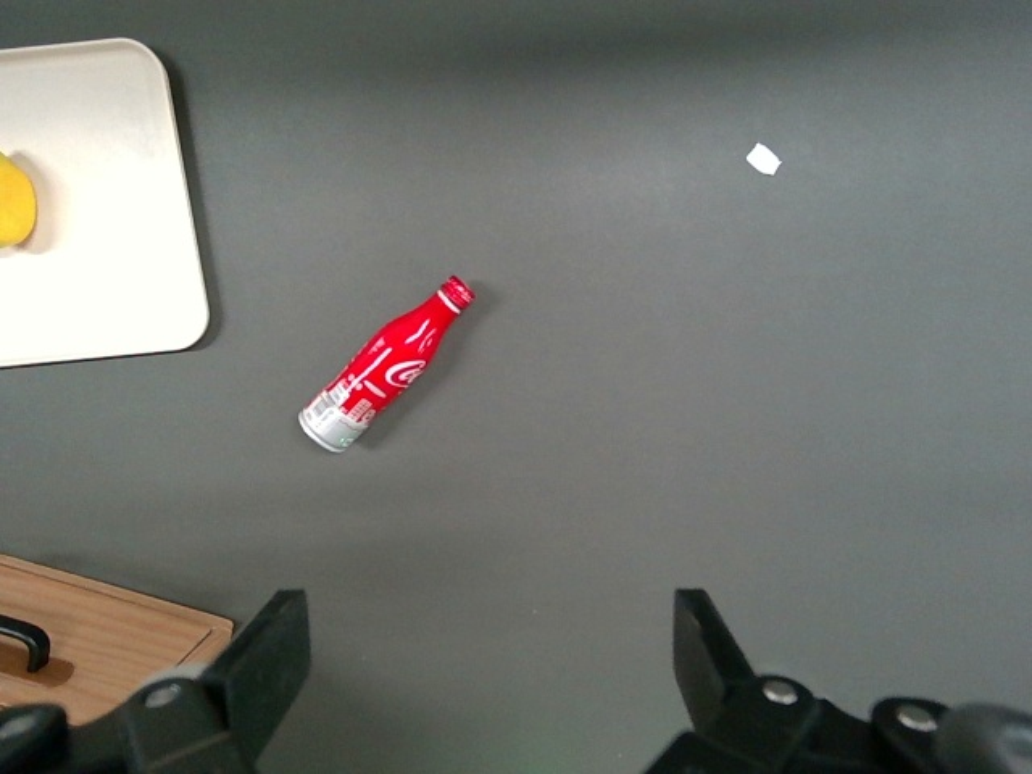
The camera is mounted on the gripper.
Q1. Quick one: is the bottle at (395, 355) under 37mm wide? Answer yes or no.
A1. no

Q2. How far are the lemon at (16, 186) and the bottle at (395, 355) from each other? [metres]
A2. 0.367m

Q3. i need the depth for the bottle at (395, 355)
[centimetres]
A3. 51.3cm

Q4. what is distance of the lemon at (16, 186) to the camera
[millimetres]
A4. 535mm

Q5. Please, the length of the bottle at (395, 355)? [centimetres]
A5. 18.4cm

